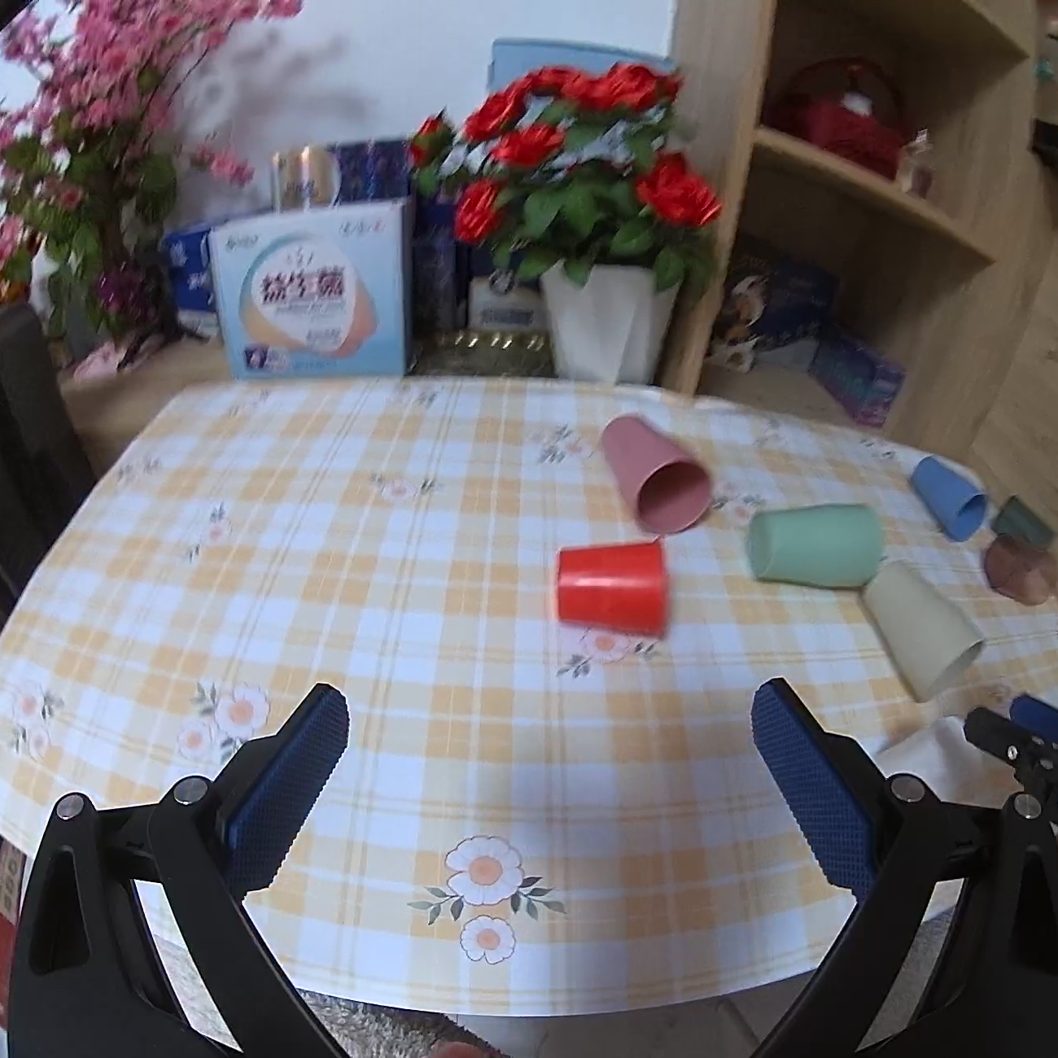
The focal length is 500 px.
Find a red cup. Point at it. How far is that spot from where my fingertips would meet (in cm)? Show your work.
Where the fingertips would meet: pixel (545, 671), depth: about 13.1 cm
Red cup: pixel (612, 588), depth: about 30.0 cm
Ahead = object depth - fingertip depth = 30.0 - 13.1 = 16.9 cm
Right of the fingertips: about 4.0 cm
Down from the fingertips: about -0.6 cm
Straight-line distance = sqrt(ahead^2 + right^2 + down^2) = sqrt(16.9^2 + 4.0^2 + (-0.6)^2) = 17.4 cm
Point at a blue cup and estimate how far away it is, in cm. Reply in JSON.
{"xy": [950, 497], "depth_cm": 45.4}
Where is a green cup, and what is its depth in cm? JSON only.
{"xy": [815, 544], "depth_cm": 34.9}
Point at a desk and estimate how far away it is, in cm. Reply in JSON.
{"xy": [388, 652], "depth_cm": 30.5}
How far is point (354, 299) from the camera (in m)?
0.558
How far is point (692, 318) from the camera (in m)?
0.515
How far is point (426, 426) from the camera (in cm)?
49.8
